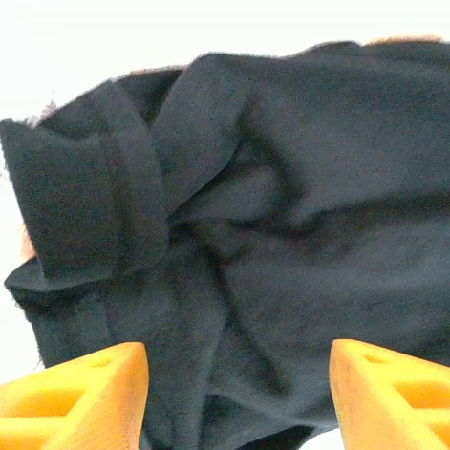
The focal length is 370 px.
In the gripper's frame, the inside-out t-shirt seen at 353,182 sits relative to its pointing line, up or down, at 0.3 inches up.
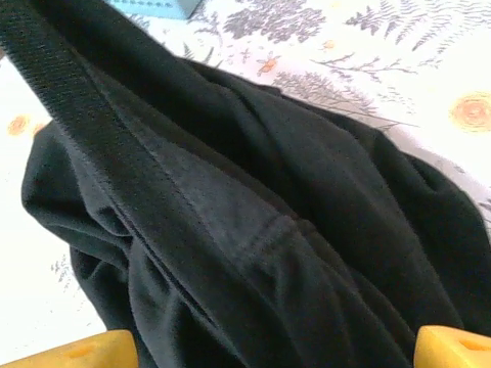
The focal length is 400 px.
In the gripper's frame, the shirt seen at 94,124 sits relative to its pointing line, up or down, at 1.5 inches up.
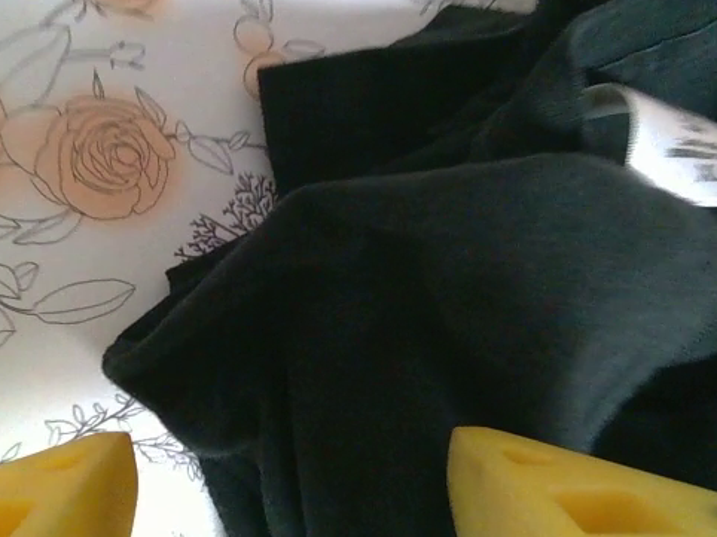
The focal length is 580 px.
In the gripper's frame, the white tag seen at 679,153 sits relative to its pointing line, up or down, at 1.5 inches up.
